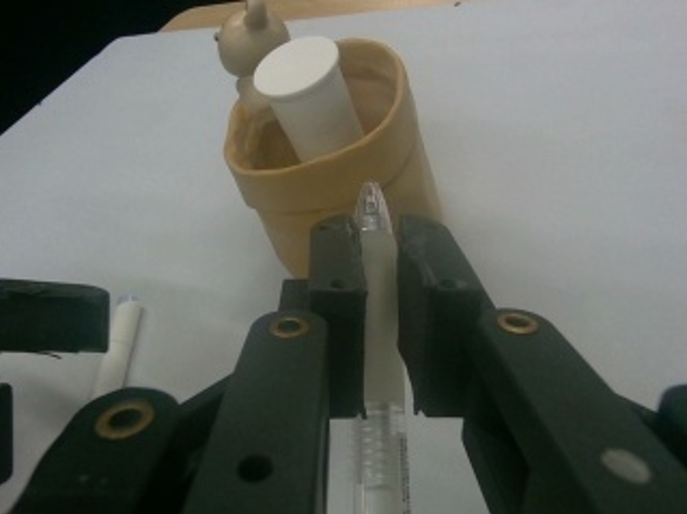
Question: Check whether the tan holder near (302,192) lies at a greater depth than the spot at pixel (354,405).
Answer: yes

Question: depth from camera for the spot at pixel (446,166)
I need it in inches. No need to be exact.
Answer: Close to 9 inches.

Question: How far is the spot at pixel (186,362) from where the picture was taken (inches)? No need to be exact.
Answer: Somewhere near 8 inches.

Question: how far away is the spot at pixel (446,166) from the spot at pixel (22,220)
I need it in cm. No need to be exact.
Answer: Somewhere around 30 centimetres.

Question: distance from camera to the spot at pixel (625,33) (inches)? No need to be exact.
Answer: I'd estimate 10 inches.

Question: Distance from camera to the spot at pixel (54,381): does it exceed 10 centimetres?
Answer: yes

